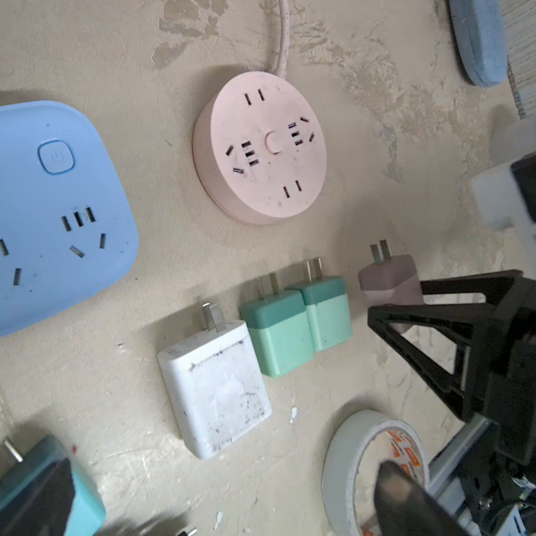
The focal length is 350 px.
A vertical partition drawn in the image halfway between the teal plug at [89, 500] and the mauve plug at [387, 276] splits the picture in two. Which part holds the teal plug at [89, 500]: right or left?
left

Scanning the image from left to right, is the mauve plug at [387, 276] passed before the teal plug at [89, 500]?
no

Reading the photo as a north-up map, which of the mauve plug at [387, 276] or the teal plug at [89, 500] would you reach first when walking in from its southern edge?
the teal plug

